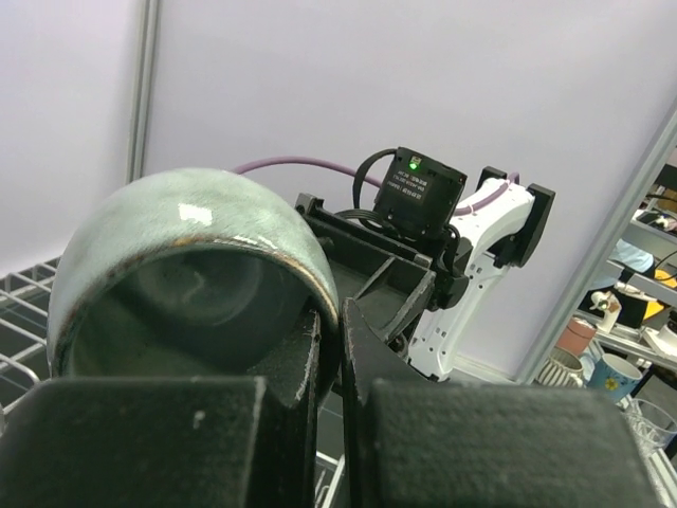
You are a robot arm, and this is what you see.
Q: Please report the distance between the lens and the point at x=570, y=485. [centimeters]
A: 3 cm from the camera.
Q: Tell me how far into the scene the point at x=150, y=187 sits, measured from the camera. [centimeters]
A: I'd say 12 cm.
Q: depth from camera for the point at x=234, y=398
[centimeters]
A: About 3 cm from the camera.
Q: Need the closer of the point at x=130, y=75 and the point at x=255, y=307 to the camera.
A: The point at x=255, y=307.
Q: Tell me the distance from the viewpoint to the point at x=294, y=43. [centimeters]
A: The depth is 82 cm.
